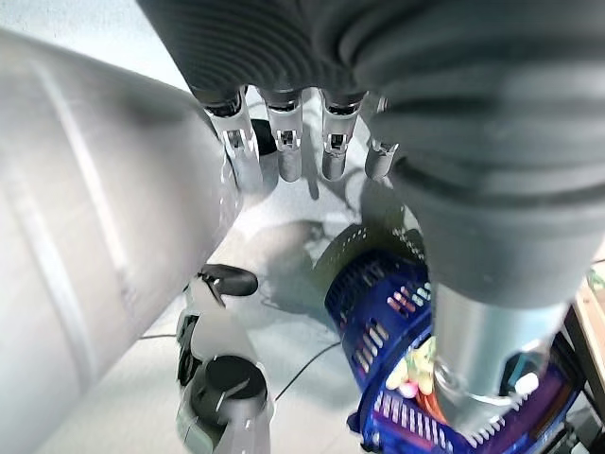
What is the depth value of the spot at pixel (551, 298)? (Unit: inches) 2.4 in.
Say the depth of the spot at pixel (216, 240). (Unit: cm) I'd estimate 11.4 cm.
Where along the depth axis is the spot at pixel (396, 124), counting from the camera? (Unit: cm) It's roughly 6.6 cm from the lens.
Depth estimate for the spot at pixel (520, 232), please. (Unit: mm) Maybe 53 mm.
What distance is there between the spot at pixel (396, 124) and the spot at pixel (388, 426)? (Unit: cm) Estimated: 52.8 cm.
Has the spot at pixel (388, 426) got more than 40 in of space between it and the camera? No.
